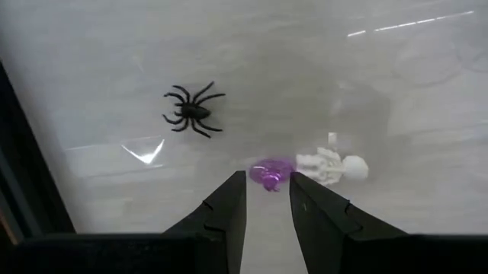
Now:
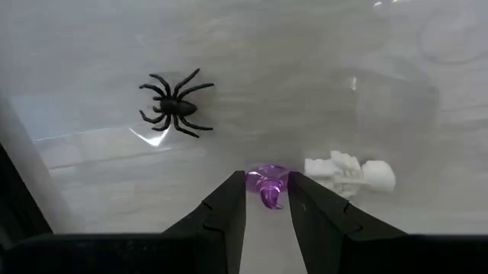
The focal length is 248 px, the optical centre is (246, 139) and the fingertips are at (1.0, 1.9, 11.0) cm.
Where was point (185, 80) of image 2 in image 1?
[202, 90]
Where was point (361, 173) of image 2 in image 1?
[342, 164]
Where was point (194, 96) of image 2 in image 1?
[208, 103]
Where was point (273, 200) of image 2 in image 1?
[272, 185]
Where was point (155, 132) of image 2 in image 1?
[174, 133]
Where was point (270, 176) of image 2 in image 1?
[270, 168]
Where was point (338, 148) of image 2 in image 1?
[322, 145]
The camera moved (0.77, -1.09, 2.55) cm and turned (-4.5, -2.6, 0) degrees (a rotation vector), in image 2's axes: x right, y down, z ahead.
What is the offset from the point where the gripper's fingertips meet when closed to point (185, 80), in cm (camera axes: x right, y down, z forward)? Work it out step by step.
Same point in image 1: (202, 90)
Lens distortion: small
With the camera's turn undone = (202, 90) rotated by (4.5, 2.6, 0) degrees = (213, 70)
Parallax in x = 213 − 185 = 28 px
Pixels from centre = 213 − 246 = -33 px
Depth = (focal length × move right − pixels from centre × move ahead) ÷ parallax = (248 × 0.77 − (-33) × 2.55) ÷ 28 = (190.96 − (-84.15)) ÷ 28 = 275.11 ÷ 28 = 9.8 cm
Right of the camera = (x − centre x) × depth ÷ focal length = (185 − 246) × 9.8 ÷ 248 = -2.4 cm
Down from the camera = (y − centre y) × depth ÷ focal length = (80 − 139) × 9.8 ÷ 248 = -2.3 cm
Offset = (right, down, depth) − fingertips = (-2.4, -2.3, 9.8) − (1.0, 1.9, 11.0) = (-3.4, -4.2, -1.2) cm
Is that point where the fingertips would close? no
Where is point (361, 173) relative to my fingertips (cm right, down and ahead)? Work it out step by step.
Same point in image 1: (342, 164)
Lens distortion: small
With the camera's turn undone = (342, 164) rotated by (4.5, 2.6, 0) degrees = (355, 145)
Parallax in y = 145 − 173 = -28 px
Pixels from centre = 145 − 139 = 6 px
Depth = (focal length × move down − pixels from centre × move ahead) ÷ parallax = (248 × (-1.09) − 6 × 2.55) ÷ (-28) = (-270.32 − 15.3) ÷ (-28) = -285.62 ÷ (-28) = 10.2 cm
Right of the camera = (x − centre x) × depth ÷ focal length = (361 − 246) × 10.2 ÷ 248 = 4.7 cm
Down from the camera = (y − centre y) × depth ÷ focal length = (173 − 139) × 10.2 ÷ 248 = 1.4 cm
Offset = (right, down, depth) − fingertips = (4.7, 1.4, 10.2) − (1.0, 1.9, 11.0) = (3.7, -0.5, -0.8) cm
Is that point where the fingertips would close? maybe
